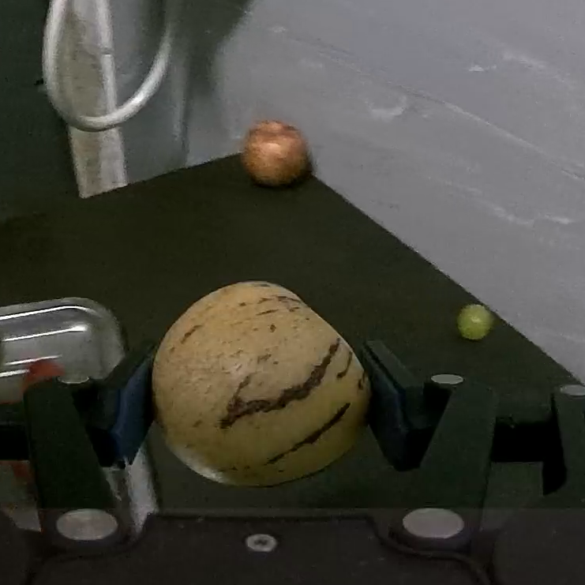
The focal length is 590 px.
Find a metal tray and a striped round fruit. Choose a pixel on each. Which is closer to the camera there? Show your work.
Metal tray: at (72, 332), depth ≈ 41.1 cm
Striped round fruit: at (260, 393), depth ≈ 10.8 cm
Compare the depths: 10.8 < 41.1
Answer: striped round fruit
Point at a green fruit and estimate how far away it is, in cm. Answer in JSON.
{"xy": [475, 318], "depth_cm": 40.9}
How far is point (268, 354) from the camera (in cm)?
11.2
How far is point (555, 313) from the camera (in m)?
0.392
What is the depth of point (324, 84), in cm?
54.8
